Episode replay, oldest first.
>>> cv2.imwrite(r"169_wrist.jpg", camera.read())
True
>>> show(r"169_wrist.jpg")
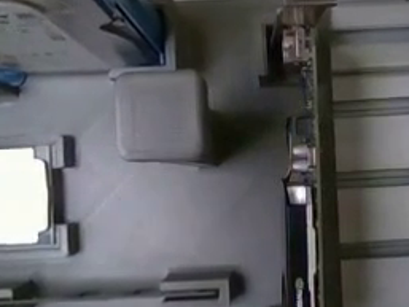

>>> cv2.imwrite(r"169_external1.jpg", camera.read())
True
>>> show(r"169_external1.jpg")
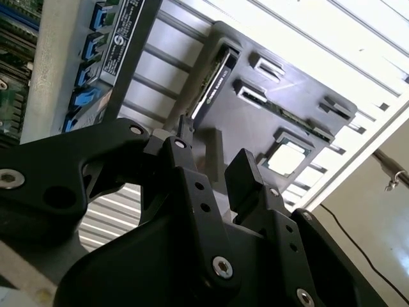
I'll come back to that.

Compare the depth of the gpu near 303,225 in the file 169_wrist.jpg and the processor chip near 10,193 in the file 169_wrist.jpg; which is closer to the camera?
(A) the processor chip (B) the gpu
B
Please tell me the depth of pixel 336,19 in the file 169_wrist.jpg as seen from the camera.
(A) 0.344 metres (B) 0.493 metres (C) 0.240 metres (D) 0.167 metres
A
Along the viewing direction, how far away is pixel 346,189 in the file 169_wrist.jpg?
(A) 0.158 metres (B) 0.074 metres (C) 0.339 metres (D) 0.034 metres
C
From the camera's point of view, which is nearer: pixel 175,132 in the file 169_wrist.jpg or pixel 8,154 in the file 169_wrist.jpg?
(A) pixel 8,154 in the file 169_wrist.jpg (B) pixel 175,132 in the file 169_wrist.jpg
B
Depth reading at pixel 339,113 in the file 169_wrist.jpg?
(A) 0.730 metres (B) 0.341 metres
B
